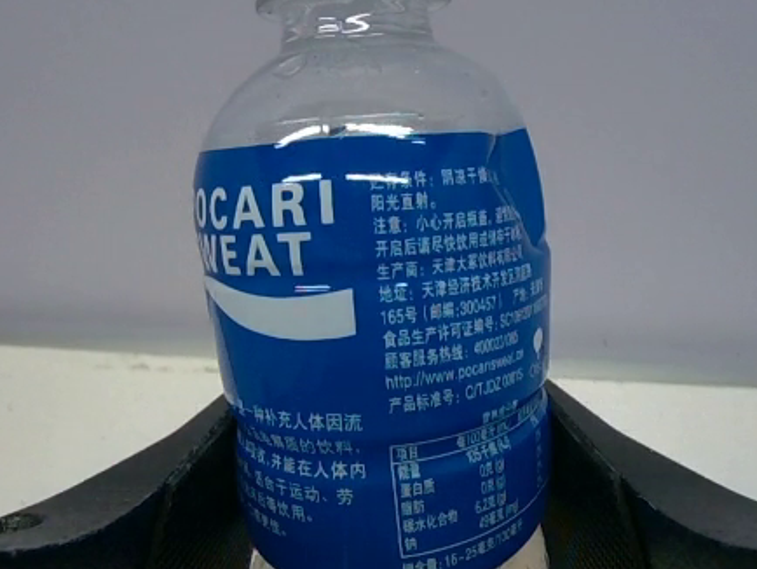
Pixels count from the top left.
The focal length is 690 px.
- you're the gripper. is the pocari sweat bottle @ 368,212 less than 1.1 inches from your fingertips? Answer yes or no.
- no
